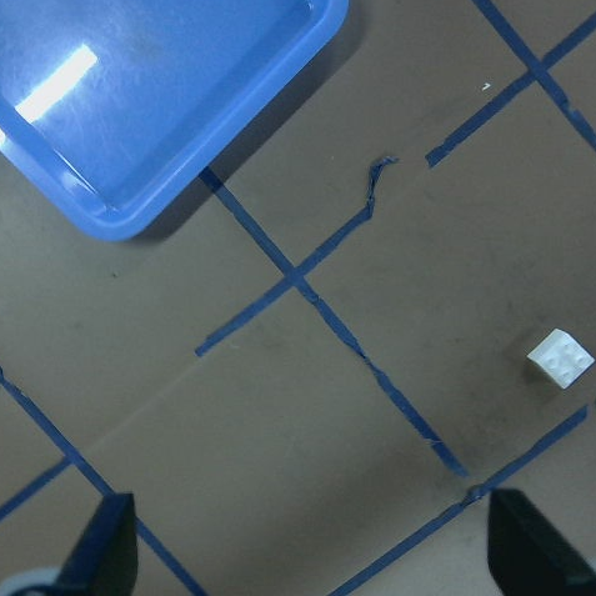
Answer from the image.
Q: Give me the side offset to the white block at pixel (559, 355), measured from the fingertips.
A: That's 21cm right.
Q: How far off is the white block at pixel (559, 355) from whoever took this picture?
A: Looks like 44cm.
